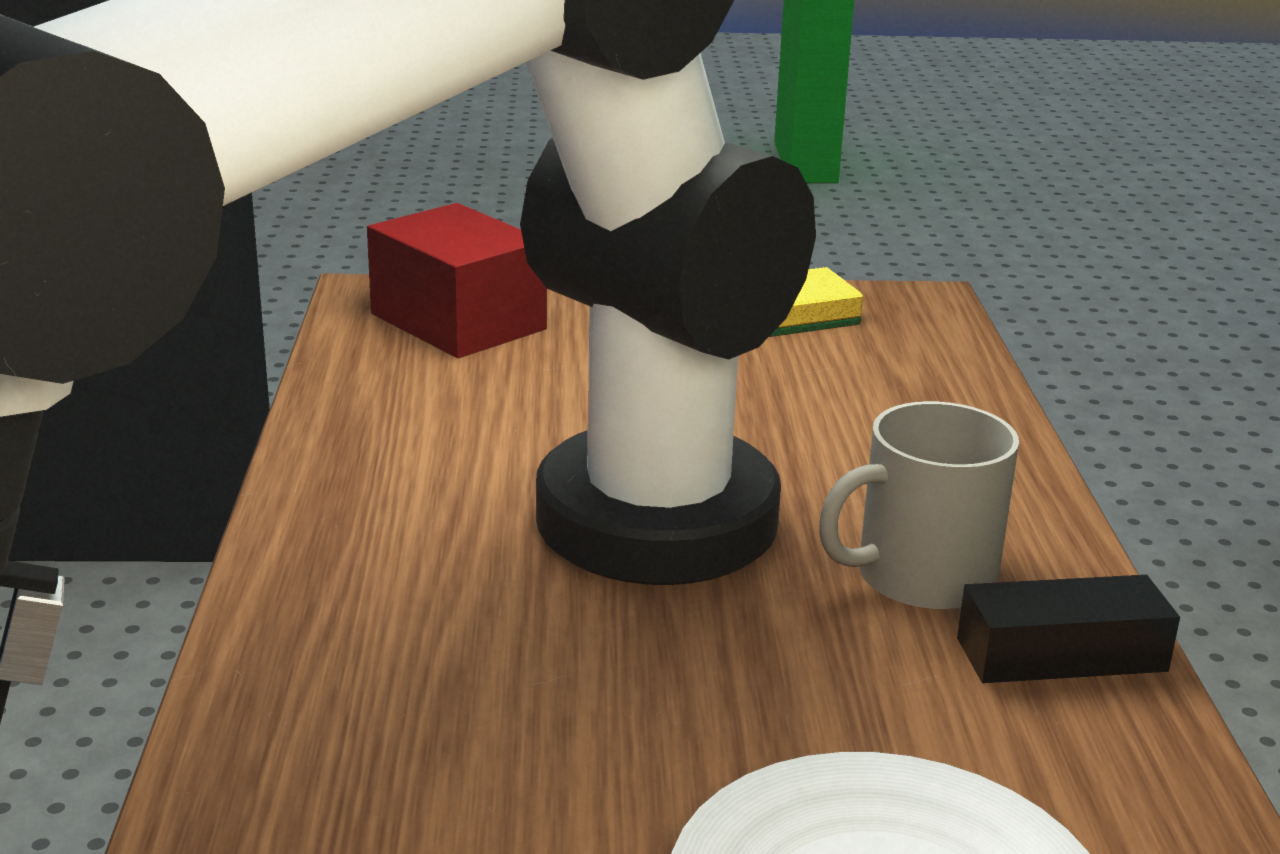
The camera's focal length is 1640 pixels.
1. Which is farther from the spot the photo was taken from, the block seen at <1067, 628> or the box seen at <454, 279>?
Between the block seen at <1067, 628> and the box seen at <454, 279>, the greater distance from the camera belongs to the box.
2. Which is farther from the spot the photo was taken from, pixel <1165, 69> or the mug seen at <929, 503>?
Between pixel <1165, 69> and the mug seen at <929, 503>, the greater distance from the camera belongs to pixel <1165, 69>.
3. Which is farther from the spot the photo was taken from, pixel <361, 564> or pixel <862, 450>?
Between pixel <361, 564> and pixel <862, 450>, the greater distance from the camera belongs to pixel <862, 450>.
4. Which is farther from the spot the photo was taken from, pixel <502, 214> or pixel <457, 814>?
Between pixel <502, 214> and pixel <457, 814>, the greater distance from the camera belongs to pixel <502, 214>.
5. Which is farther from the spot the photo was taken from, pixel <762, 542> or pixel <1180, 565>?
Between pixel <762, 542> and pixel <1180, 565>, the greater distance from the camera belongs to pixel <1180, 565>.
